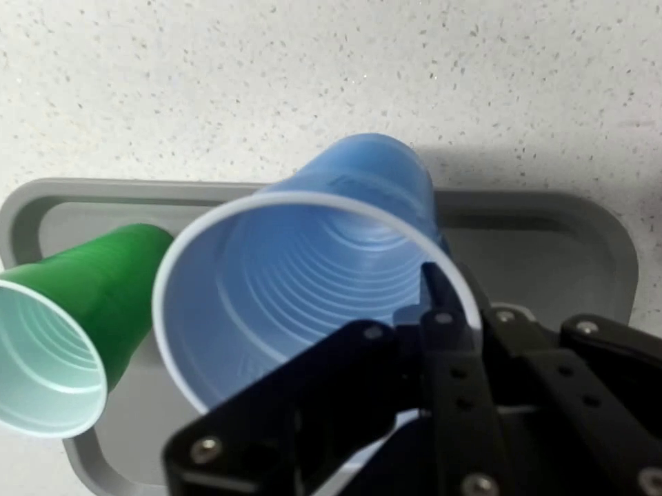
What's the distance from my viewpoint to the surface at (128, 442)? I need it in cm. Relative to the camera, the surface at (128, 442) sits at a depth of 43.9 cm.
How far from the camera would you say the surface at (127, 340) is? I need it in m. Measured from the camera, the surface at (127, 340) is 0.271 m away.
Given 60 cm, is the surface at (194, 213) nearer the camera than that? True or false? True
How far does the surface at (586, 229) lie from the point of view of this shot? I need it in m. The surface at (586, 229) appears at a camera distance of 0.280 m.
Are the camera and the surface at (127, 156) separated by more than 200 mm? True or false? True
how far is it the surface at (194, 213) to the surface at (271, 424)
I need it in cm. The real-world distance between the surface at (194, 213) and the surface at (271, 424) is approximately 26.3 cm.
